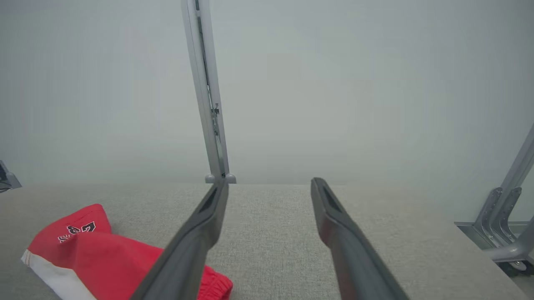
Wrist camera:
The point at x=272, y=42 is 31.3 centimetres above the tabletop.
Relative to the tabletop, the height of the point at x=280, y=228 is 0.0 centimetres.
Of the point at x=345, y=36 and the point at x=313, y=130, the point at x=345, y=36 is higher.
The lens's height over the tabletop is 22.8 centimetres.
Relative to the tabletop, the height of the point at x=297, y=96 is 16.8 centimetres.
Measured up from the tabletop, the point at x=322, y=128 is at 7.3 centimetres.
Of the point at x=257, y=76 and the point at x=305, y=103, the point at x=257, y=76 is higher.
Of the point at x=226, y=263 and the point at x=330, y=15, the point at x=330, y=15 is higher.
